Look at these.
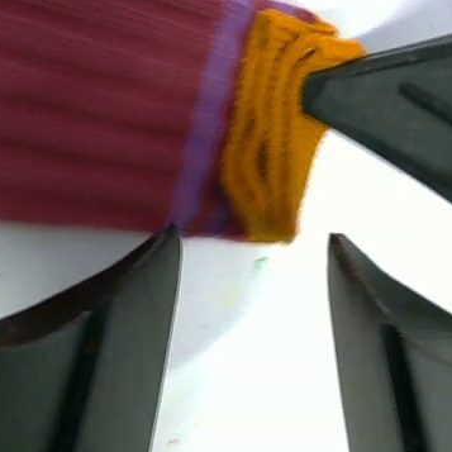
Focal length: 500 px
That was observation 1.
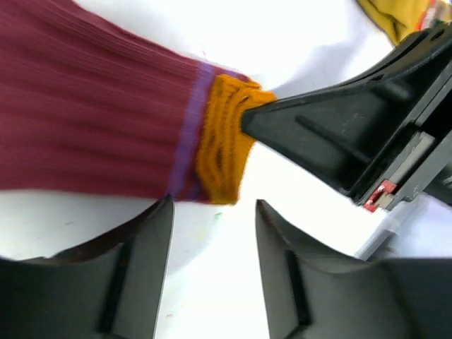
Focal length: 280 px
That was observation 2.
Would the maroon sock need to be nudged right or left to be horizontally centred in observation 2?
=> Right.
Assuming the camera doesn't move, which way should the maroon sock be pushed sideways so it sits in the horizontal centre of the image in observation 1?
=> Right.
